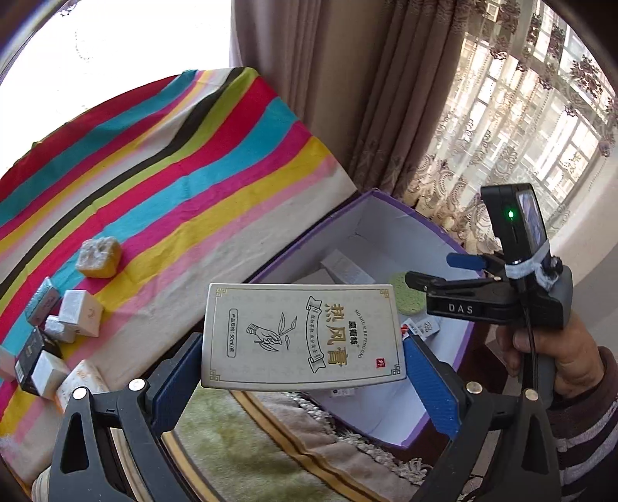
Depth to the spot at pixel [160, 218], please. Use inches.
I'd say 11.5 inches.
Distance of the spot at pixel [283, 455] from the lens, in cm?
Around 11.3 centimeters.
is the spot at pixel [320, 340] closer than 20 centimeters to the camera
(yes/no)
Yes.
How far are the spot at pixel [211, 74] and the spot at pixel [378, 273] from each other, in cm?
~58.8 centimeters
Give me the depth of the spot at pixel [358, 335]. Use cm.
Approximately 10.6 centimeters.
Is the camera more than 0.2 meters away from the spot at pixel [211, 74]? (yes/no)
Yes.
